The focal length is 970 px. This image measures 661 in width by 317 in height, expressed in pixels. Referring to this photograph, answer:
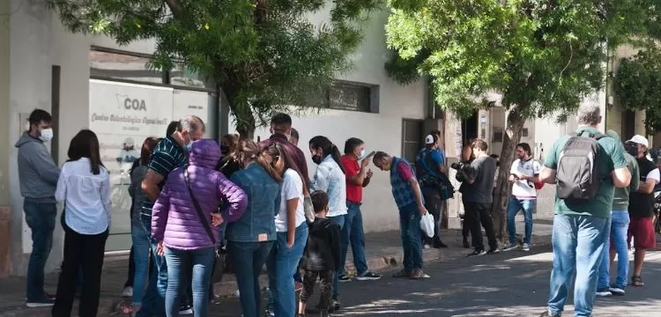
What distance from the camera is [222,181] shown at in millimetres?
7328

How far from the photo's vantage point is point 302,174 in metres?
8.49

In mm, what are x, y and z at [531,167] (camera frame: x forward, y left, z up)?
(15680, -3255, -150)

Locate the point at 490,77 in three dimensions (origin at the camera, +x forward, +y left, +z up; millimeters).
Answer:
(15047, -2492, 1256)

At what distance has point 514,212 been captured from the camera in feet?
51.9

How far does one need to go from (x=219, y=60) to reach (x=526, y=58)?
6.45 metres

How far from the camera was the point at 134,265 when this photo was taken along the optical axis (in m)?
9.42

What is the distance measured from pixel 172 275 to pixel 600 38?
10841mm

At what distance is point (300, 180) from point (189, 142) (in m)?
0.99

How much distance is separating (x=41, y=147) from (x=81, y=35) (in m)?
3.10

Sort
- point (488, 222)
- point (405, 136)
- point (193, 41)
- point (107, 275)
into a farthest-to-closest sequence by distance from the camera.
point (405, 136), point (488, 222), point (107, 275), point (193, 41)

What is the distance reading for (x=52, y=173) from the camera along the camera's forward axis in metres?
9.39

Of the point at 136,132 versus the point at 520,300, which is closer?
the point at 520,300

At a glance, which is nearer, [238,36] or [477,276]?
[238,36]

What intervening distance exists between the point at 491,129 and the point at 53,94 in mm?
12129

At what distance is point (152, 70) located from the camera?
1320cm

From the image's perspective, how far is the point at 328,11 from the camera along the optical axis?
16.3m

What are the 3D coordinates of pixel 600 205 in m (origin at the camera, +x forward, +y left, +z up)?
(8.28, -2.32, -0.40)

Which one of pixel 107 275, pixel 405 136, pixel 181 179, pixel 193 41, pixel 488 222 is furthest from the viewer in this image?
pixel 405 136

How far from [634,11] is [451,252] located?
5154 millimetres

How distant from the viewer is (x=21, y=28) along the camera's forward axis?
1127cm

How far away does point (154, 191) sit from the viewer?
7.90 m

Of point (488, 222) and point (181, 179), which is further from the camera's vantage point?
point (488, 222)
